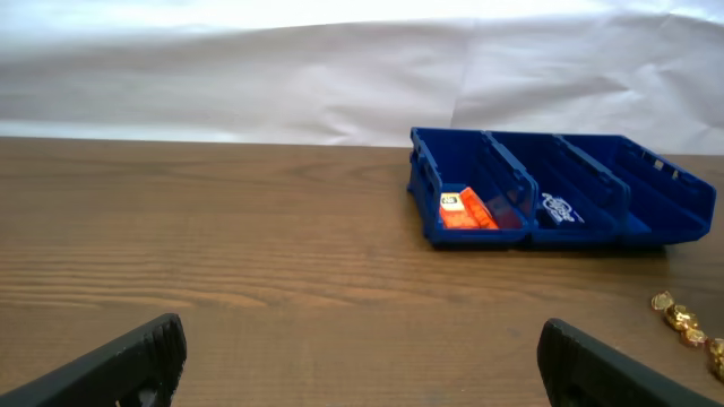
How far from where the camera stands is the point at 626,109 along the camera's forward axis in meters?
0.635

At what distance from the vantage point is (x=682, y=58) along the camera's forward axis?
1.934ft

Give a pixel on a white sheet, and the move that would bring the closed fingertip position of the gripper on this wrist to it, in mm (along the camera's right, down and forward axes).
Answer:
(227, 79), offset (-195, -229, 467)

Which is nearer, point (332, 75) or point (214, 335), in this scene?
point (214, 335)

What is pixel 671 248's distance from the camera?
41.8 centimetres

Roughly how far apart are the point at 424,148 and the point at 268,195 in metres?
0.209

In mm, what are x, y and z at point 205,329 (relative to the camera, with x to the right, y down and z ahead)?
(-122, 102, 298)

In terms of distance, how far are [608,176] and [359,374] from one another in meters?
0.330

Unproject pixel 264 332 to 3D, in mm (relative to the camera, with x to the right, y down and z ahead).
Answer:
(-74, 105, 299)

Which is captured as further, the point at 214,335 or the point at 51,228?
the point at 51,228

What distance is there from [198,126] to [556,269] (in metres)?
0.553

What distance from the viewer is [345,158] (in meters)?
0.589

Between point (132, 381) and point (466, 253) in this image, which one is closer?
point (132, 381)

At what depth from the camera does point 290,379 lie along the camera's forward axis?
0.265m

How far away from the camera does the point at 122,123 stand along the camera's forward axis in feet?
1.948

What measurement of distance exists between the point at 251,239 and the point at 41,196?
287mm

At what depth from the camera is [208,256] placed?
1.231 feet

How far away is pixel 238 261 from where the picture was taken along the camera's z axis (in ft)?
1.211
